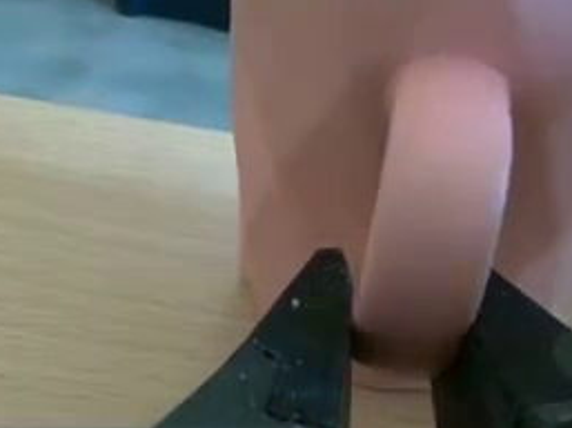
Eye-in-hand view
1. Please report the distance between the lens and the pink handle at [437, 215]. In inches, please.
3.2 in
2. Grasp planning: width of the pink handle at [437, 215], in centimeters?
1.5 cm
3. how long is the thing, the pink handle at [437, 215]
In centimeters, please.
3.9 cm
